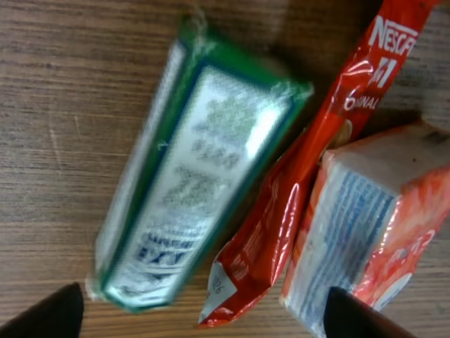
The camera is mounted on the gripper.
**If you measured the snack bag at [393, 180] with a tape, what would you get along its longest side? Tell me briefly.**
A ruler laid along the snack bag at [393, 180] would read about 8.2 centimeters.

